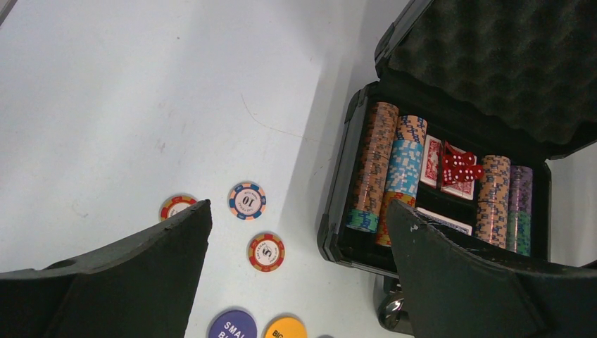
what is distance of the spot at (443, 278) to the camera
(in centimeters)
8.9
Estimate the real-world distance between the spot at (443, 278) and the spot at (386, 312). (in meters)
0.288
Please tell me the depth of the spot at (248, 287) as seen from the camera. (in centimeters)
31.5
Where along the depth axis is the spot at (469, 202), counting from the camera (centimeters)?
40.8
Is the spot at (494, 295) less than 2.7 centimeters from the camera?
No
